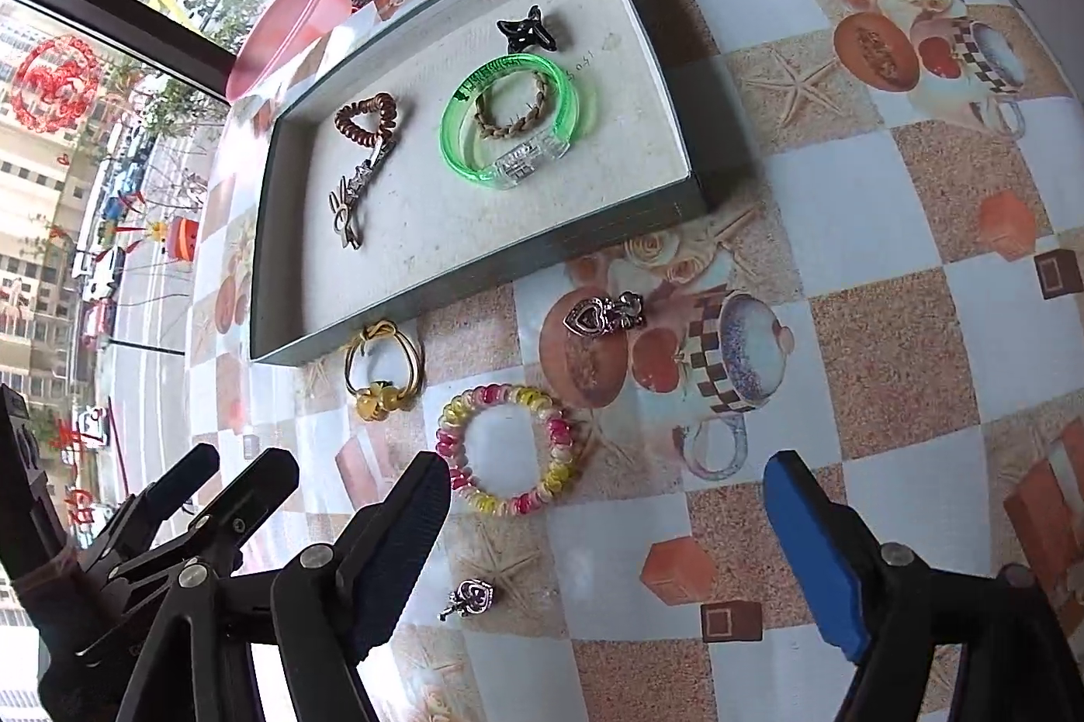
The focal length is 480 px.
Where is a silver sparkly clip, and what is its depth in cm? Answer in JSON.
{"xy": [598, 317], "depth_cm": 20.1}
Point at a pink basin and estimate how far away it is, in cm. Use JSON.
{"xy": [313, 2], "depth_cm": 61.6}
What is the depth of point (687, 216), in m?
0.192
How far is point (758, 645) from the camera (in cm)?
15.9
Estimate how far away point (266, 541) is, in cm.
27.1
